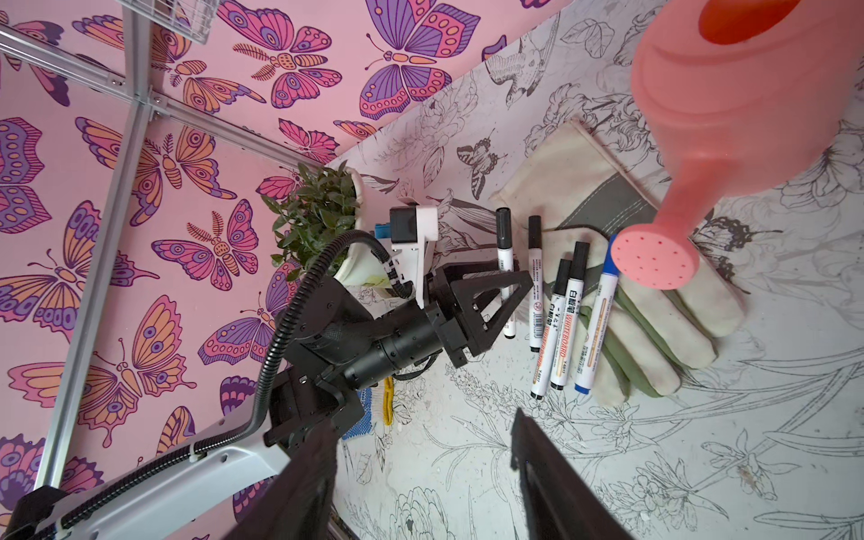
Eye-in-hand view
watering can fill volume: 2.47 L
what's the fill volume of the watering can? 2.47 L
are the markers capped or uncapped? capped
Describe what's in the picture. A robot arm with a black gripper reaches over a floral-patterned surface with capped markers, work gloves, a pink watering can and a potted plant, next to a pink butterfly-print backdrop.
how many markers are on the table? five markers
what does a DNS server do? It translates domain names into IP addresses.
Distance from the end of the fingers to the pink watering can at (730,118), please. Give it in centimetres. Just the number. 21.3
